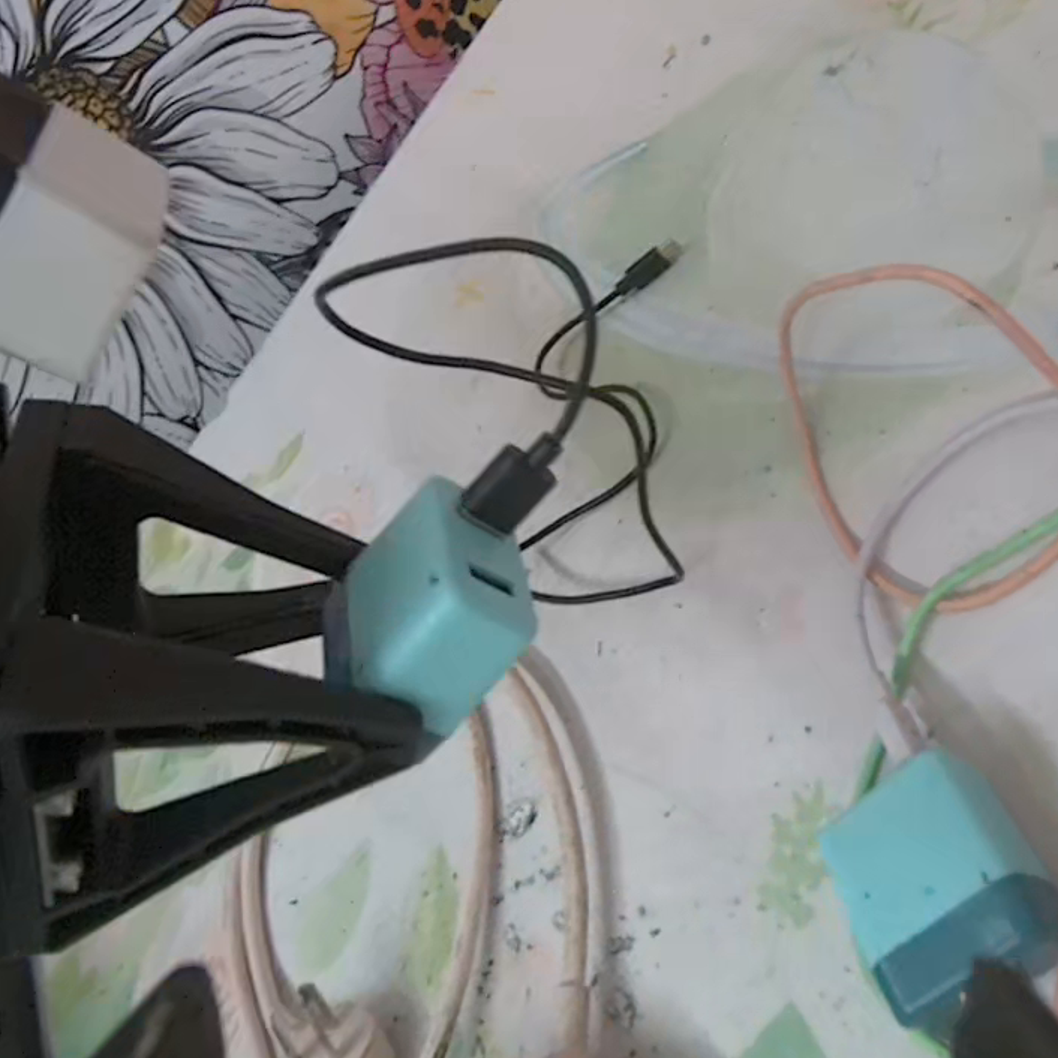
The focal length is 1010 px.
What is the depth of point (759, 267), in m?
0.377
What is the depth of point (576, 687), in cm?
35.0
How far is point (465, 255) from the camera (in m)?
0.507
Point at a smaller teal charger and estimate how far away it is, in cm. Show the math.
Pixel: (943, 893)
Edges: (855, 948), (1021, 835)
Apparent size = sqrt((1021 - 855)^2 + (948 - 835)^2) = 201 px
True size: about 4.5 cm
Distance from the camera = focal length * true size / apparent size = 1010 * 4.5 / 201 = 22.6 cm
